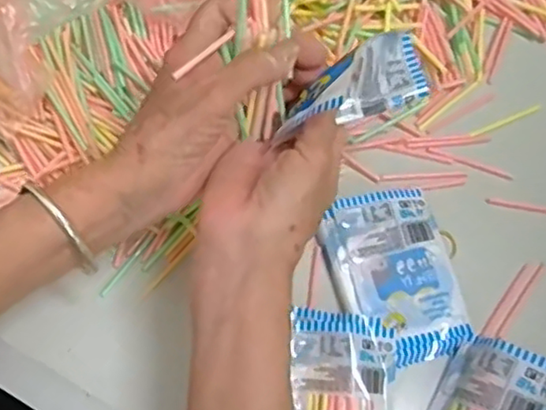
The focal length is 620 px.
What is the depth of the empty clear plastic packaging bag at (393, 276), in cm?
41.3
